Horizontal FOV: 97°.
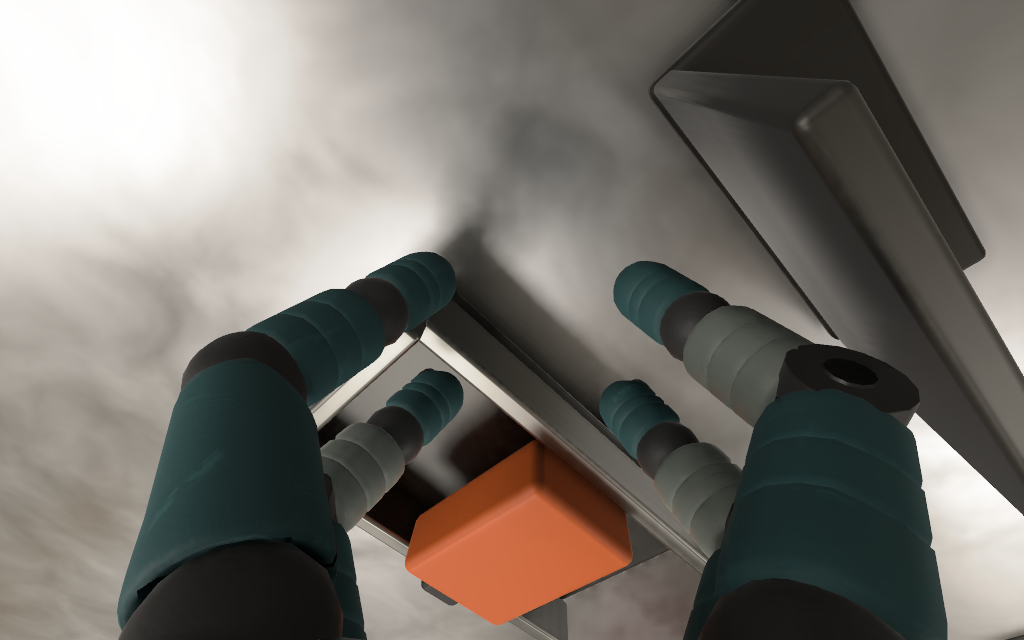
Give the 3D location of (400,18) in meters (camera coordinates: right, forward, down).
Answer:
(-0.033, 0.137, -0.091)

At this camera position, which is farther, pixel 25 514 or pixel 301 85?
pixel 25 514

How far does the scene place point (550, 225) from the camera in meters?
0.165

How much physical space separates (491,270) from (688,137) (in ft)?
0.264

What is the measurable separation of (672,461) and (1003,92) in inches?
5.96

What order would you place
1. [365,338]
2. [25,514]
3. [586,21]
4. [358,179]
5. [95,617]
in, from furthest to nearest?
[95,617] > [25,514] > [358,179] > [586,21] > [365,338]

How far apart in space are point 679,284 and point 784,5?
0.088 m

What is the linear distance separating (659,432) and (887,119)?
0.116 metres

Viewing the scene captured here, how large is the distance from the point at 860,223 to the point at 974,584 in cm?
31.5

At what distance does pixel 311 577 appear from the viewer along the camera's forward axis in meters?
0.045

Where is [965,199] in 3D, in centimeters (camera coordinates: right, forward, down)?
(15.0, 15.1, -4.0)

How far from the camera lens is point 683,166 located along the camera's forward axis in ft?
0.500

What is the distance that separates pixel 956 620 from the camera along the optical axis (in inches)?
10.38

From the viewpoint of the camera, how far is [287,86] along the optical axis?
0.148 meters

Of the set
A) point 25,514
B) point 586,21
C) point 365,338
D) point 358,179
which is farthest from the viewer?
point 25,514

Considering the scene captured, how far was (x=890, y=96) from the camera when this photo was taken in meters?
0.132

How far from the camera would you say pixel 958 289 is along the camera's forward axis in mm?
65

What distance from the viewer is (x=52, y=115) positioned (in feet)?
0.518

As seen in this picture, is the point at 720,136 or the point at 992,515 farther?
the point at 992,515

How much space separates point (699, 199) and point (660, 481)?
98 millimetres

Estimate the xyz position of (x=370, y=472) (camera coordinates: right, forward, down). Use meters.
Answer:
(-0.032, 0.104, 0.035)

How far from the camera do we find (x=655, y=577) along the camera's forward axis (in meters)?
0.263
